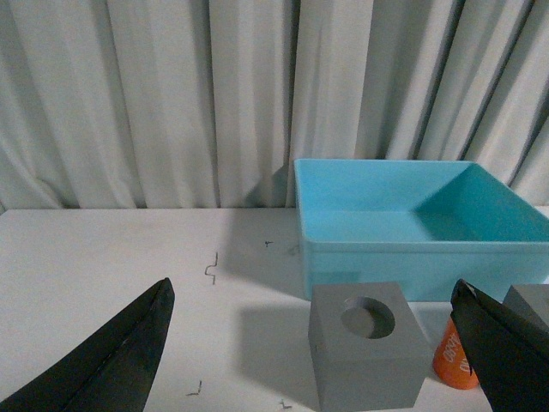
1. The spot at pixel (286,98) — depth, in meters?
0.523 meters
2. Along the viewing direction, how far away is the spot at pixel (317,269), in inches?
15.8 inches
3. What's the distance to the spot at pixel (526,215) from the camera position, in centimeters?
45.8 centimeters
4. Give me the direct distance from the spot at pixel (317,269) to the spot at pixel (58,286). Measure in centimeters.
35.3 centimeters
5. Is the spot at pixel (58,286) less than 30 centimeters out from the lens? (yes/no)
no
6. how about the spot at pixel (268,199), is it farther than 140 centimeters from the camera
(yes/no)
no
